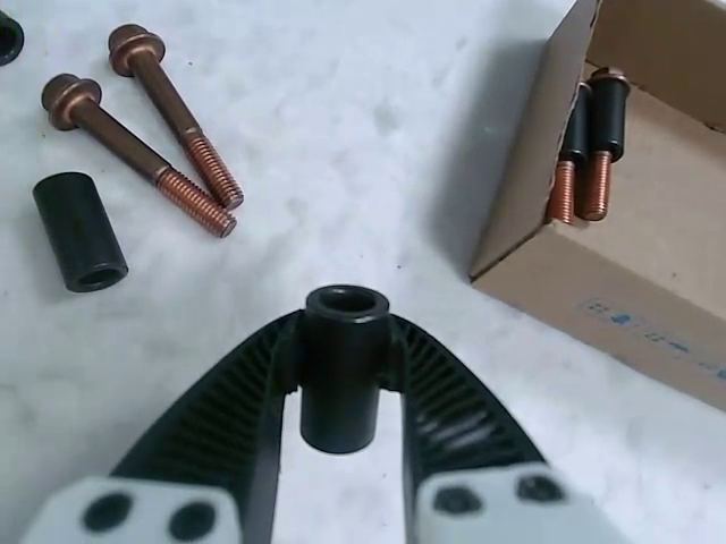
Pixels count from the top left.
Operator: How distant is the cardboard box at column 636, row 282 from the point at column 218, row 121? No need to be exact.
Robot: 6 inches
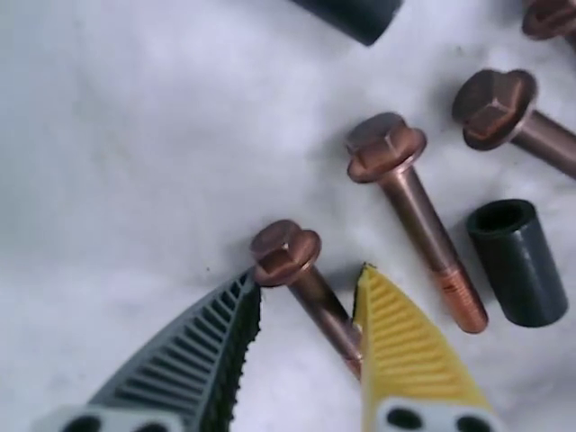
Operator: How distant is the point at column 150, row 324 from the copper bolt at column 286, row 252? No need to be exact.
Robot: 2 inches
